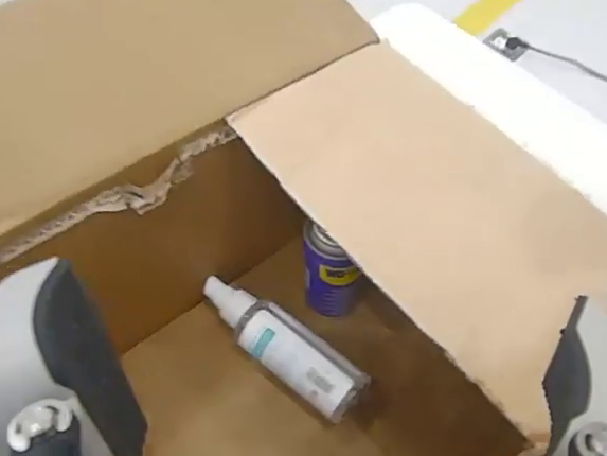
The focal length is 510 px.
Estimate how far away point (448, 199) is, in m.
0.261
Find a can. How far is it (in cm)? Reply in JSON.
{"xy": [331, 273], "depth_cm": 32.5}
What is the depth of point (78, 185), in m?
0.249
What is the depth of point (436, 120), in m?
0.286
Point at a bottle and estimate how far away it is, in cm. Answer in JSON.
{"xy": [285, 350], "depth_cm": 33.9}
